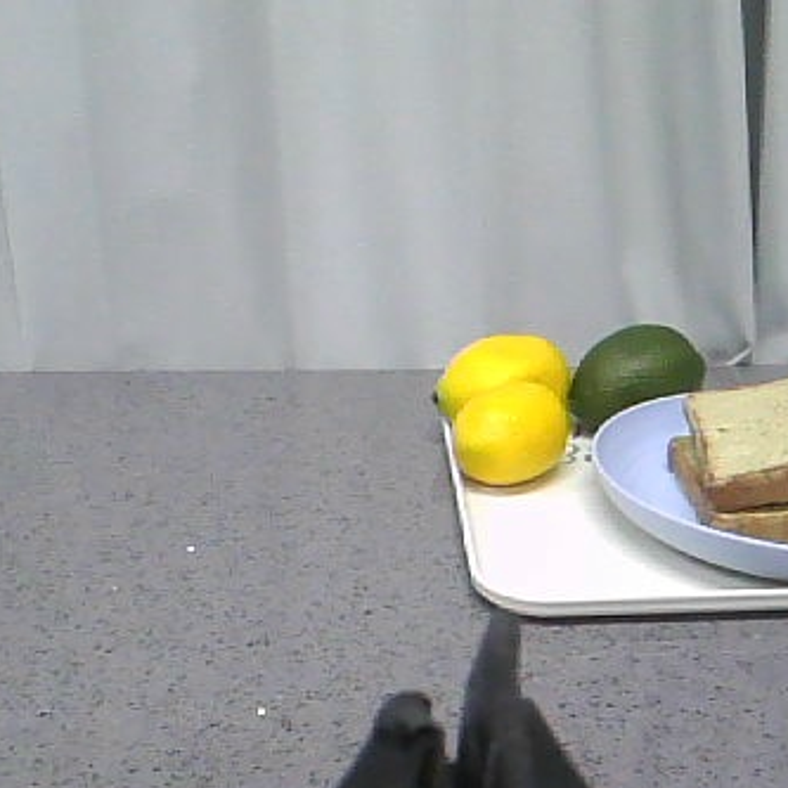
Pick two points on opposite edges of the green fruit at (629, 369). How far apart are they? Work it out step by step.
True span ≈ 4.7 cm
Edge pixels: (615, 333), (643, 401)
Apparent span = √((643 − 615)² + (401 − 333)²) = 74 px
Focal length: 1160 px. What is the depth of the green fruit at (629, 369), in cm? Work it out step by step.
Depth = focal length × true span / apparent span = 1160 × 4.7 / 74 = 73.7 cm
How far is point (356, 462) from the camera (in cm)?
69.1
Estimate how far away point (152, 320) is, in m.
0.813
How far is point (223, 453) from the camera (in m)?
0.701
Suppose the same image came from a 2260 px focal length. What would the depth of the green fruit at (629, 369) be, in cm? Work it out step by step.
Depth = focal length × true span / apparent span = 2260 × 4.7 / 74 = 143.5 cm
